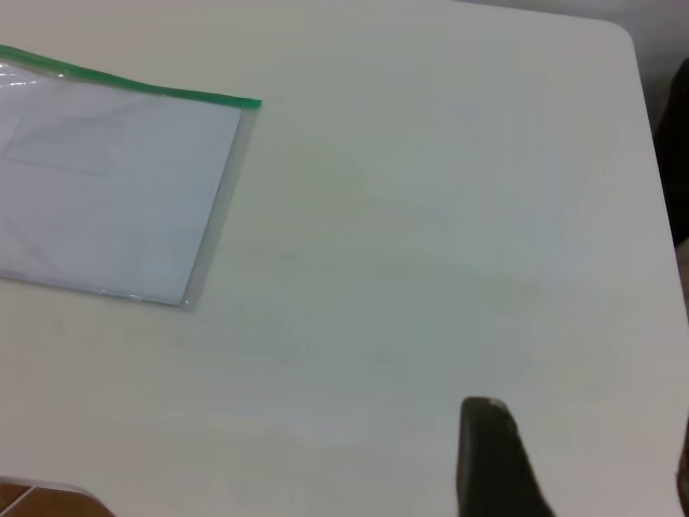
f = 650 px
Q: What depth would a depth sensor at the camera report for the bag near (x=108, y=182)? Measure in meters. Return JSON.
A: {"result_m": 0.572}
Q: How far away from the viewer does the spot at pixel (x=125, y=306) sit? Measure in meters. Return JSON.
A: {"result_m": 0.514}
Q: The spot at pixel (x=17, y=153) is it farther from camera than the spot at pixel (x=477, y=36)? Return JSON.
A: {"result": false}
